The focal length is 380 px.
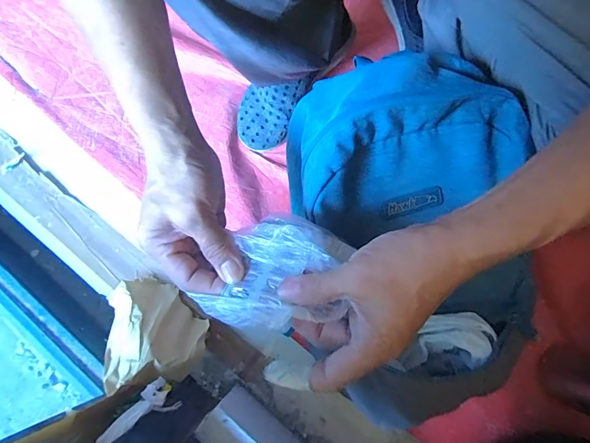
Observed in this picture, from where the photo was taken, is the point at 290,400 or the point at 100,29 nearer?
the point at 100,29

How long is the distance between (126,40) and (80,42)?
1.554 ft

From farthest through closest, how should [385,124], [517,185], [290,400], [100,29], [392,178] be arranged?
[290,400] → [392,178] → [385,124] → [100,29] → [517,185]

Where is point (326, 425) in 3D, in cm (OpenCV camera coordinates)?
(4.7, 30.1, 55.5)

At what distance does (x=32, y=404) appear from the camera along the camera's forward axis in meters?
0.635

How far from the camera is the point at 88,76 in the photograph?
0.671 m

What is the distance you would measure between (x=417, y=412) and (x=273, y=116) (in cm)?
46.8

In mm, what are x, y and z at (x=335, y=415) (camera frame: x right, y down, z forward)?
(60, 291, 562)

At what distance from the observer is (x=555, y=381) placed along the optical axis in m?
0.537

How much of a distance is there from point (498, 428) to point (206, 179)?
538mm

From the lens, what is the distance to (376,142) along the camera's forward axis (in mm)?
389

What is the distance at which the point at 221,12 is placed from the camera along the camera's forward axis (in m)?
0.297

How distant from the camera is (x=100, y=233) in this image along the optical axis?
2.026 ft

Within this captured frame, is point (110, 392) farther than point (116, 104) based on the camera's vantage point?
No

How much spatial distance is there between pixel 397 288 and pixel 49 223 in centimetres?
59.6

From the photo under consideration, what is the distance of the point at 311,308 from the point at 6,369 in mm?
664

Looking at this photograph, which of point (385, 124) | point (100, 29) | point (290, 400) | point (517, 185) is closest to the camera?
point (517, 185)

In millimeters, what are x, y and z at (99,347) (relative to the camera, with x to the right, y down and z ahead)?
(-314, 202, 599)

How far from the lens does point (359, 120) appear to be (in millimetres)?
361

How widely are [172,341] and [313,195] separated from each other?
0.986 ft

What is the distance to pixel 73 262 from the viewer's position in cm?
60.9

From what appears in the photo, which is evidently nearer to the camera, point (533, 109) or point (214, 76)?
point (533, 109)

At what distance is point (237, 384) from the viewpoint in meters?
0.545
